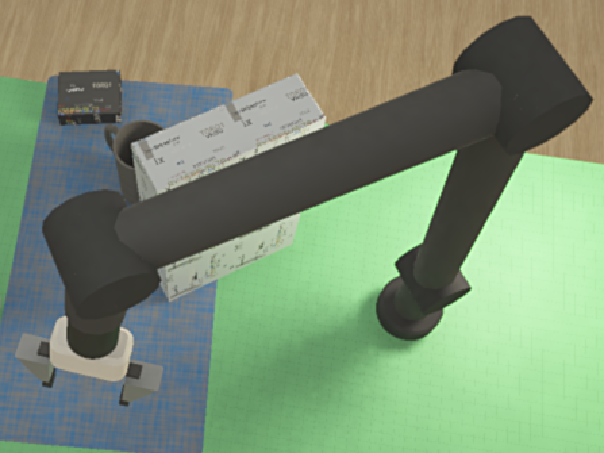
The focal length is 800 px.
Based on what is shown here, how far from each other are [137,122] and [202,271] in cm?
21.2

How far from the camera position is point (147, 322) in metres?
1.045

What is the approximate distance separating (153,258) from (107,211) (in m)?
0.046

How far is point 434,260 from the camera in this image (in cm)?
86.0

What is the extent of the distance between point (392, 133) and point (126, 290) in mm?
207

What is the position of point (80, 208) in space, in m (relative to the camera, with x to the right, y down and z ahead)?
(-0.151, -0.012, 0.536)

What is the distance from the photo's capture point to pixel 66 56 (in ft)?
6.908

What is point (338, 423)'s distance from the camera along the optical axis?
1.022m

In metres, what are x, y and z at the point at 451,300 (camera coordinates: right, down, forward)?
(0.175, 0.088, 0.976)

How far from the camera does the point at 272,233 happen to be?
1036mm

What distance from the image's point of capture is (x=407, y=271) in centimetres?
96.2

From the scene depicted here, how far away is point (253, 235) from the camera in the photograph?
1.009 metres

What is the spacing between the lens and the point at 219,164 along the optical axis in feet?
2.586

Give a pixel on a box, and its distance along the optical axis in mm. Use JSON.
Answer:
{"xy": [89, 98], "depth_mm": 1144}
